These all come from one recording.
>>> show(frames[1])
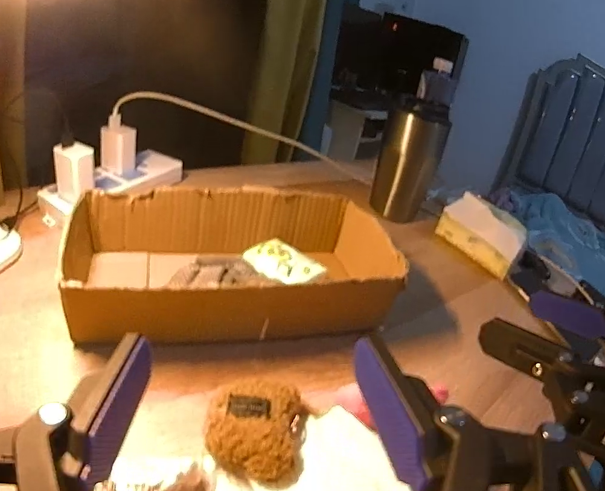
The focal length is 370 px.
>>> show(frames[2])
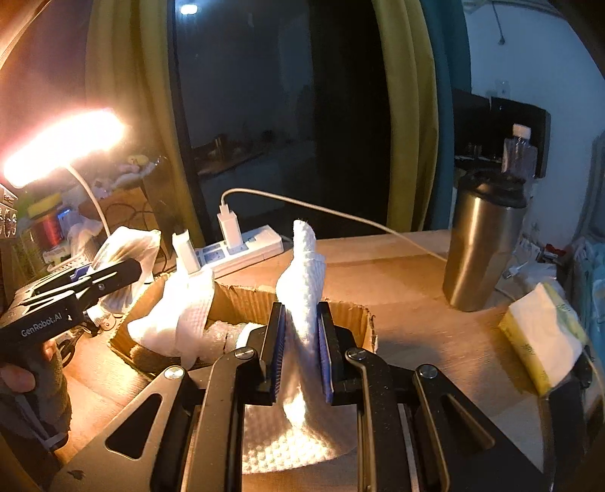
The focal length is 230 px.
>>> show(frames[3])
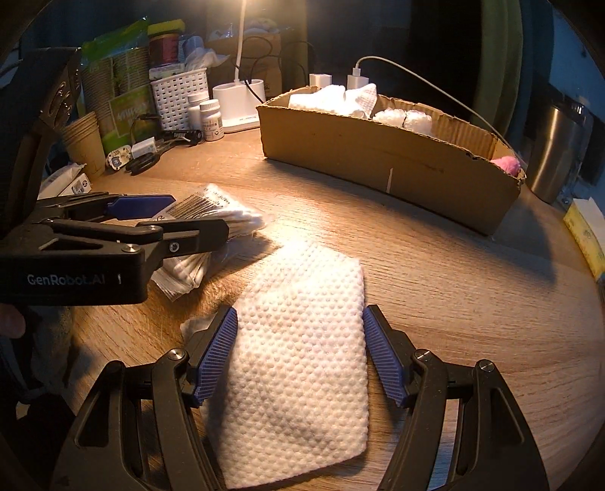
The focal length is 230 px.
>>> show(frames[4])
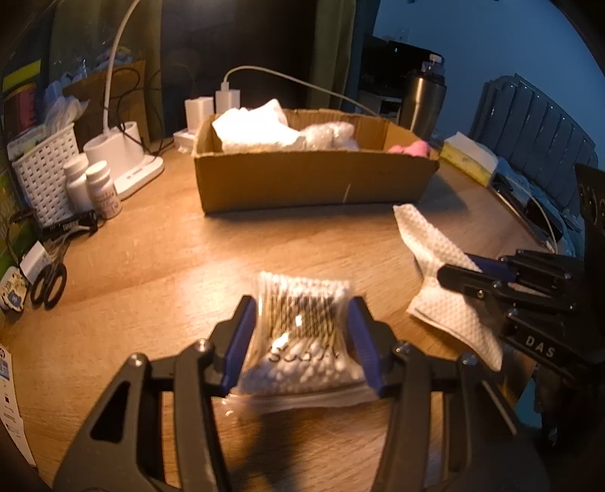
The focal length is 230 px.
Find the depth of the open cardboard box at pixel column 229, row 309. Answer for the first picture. About 242 mm.
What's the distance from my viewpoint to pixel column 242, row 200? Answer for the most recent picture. Approximately 214 mm.
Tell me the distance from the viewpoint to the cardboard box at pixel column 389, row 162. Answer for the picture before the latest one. It's roughly 176 mm from the lens.
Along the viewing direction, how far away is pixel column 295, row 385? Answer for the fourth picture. Estimated at 101 mm.
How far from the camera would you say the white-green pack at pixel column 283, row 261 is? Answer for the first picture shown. 325 mm or so.
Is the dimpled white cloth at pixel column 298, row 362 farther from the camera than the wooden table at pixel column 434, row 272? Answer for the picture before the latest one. no
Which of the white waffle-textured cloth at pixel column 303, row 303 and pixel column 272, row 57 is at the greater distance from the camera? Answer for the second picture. Pixel column 272, row 57 is more distant.
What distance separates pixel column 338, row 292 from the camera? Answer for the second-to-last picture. Looks like 129 mm.
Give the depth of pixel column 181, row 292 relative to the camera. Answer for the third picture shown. 120 mm or so.
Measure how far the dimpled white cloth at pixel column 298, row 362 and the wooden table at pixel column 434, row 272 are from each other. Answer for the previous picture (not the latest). They're about 111 mm apart.
